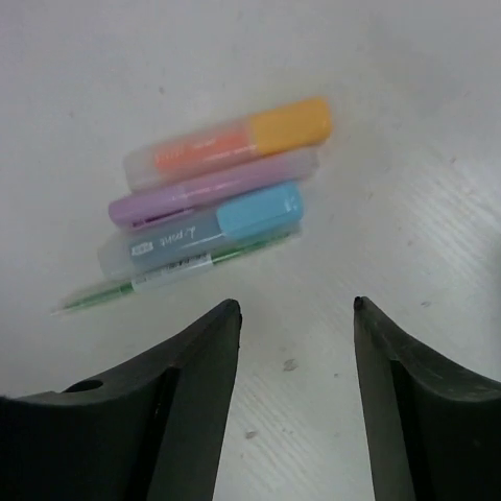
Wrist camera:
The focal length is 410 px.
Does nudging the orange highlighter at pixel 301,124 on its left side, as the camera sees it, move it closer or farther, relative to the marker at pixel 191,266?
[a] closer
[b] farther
b
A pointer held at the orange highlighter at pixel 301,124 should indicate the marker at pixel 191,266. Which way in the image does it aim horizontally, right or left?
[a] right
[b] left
b
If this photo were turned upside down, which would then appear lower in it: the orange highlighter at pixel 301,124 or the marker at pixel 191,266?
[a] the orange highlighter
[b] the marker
a
